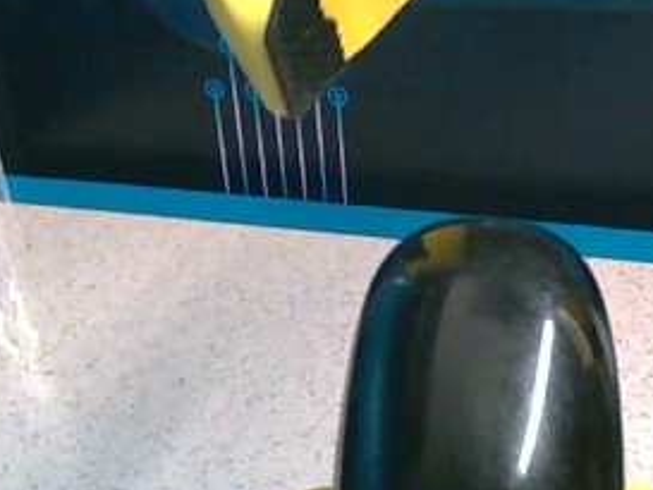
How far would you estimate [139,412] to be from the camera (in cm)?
56.5

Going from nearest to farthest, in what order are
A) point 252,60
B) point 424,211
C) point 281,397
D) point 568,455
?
point 568,455 → point 252,60 → point 281,397 → point 424,211

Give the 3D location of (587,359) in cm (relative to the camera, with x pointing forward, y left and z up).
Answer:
(6.2, -1.8, -0.8)

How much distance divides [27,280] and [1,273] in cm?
2.6

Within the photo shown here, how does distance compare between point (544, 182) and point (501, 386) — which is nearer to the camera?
point (501, 386)

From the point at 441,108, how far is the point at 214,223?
0.216 m

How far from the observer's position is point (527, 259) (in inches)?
2.62

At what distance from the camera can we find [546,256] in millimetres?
67

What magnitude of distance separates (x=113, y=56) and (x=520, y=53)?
35.3 centimetres

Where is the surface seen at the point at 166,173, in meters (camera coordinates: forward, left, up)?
(0.862, 0.141, 0.065)

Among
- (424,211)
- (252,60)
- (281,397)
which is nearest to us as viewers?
(252,60)

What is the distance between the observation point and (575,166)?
28.07 inches

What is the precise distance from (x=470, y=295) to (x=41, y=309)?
2.137 feet

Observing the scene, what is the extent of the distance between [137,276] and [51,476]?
0.211m

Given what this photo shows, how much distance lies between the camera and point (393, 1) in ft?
0.422

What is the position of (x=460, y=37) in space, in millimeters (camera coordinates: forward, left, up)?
(699, -103, 159)

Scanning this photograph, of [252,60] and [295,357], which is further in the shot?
[295,357]

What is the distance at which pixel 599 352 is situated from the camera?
6.3cm

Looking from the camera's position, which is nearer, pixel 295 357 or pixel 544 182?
pixel 295 357

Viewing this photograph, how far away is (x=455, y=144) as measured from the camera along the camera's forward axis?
29.25 inches

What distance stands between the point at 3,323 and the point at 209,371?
166 millimetres

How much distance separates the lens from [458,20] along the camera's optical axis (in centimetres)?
69.4

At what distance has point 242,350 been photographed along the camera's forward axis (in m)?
0.612
